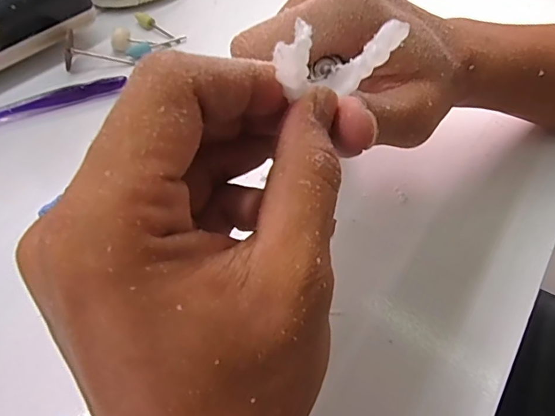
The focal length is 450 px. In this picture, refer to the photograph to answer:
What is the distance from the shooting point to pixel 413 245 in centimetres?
25.8

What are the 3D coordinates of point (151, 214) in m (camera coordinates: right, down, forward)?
(-0.030, 0.002, 0.111)

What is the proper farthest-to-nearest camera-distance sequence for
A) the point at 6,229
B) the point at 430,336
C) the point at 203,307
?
1. the point at 6,229
2. the point at 430,336
3. the point at 203,307

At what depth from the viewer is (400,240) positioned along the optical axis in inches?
10.21

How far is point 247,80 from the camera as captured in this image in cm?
13.3

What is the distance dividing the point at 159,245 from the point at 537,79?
234 millimetres

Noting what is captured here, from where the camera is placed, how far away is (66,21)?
34.8cm

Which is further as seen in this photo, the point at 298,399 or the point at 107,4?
the point at 107,4

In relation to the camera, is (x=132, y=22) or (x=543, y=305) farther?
(x=543, y=305)

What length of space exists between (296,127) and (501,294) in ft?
0.563

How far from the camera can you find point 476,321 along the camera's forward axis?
0.764ft

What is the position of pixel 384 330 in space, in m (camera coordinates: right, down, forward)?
(0.055, 0.063, 0.227)

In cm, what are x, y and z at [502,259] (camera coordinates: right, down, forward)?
(13.2, 3.0, 25.4)

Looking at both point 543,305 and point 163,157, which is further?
point 543,305

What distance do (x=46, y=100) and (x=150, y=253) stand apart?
26.5 centimetres

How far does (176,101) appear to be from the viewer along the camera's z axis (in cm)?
11.7

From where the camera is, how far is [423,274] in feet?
0.812

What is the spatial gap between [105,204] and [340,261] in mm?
164

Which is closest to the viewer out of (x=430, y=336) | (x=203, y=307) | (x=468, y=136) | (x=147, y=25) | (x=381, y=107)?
(x=203, y=307)

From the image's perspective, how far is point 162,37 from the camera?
38.2cm

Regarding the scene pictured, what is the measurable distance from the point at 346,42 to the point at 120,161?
11.5cm

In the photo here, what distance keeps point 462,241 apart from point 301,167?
16.6 centimetres

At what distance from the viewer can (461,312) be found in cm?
23.5
